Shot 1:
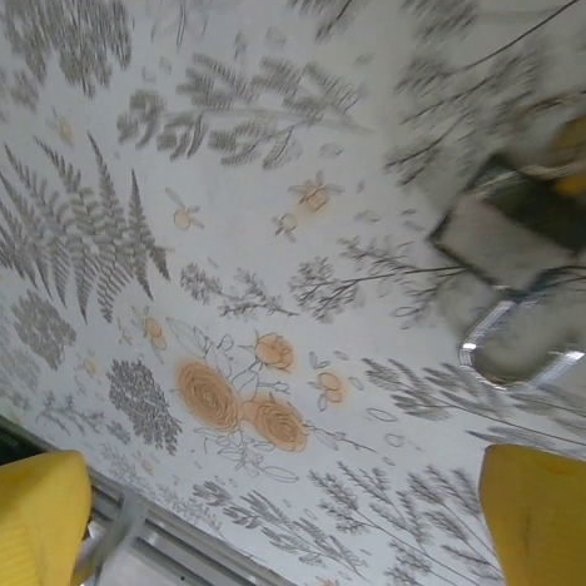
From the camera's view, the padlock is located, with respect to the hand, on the right.
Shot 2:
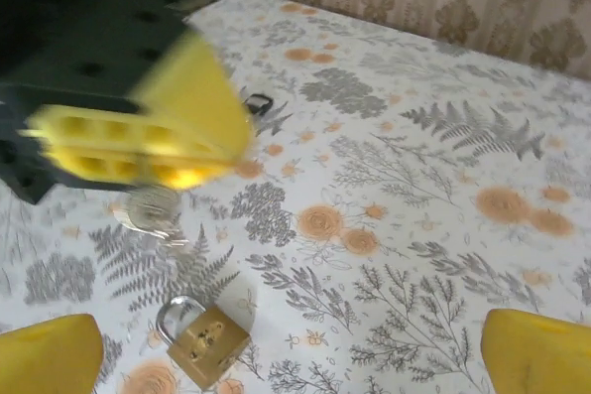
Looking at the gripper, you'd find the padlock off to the left in this shot.
